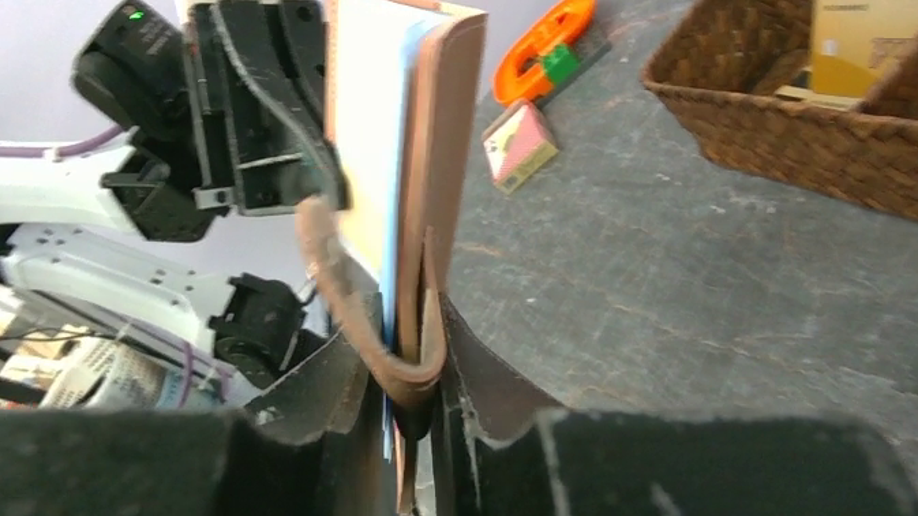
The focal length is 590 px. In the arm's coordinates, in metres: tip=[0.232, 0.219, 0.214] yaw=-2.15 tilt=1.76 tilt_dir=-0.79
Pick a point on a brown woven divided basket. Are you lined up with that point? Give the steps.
Brown woven divided basket: at (894, 156)
Where the gripper would land, going straight down: below the image
Error right in the image ≈ 0.126 m
Error up in the image ≈ 0.093 m
Image right, in the arm's axes = (cos(yaw), sin(yaw)) = (cos(-2.15), sin(-2.15)) = (-0.547, -0.837)
Image up, in the arm's axes = (-sin(yaw), cos(yaw)) = (0.837, -0.547)
Move = error right × image right + error up × image up = 0.126 × (-0.547, -0.837) + 0.093 × (0.837, -0.547) = (0.009, -0.156) m
Target = tip + move = (0.232, 0.219) + (0.009, -0.156) = (0.241, 0.063) m
Distance to move = √(0.009² + (-0.156)²) = 0.156 m
Lined up (within 0.02 m)? 0.156 ≥ 0.02, so no
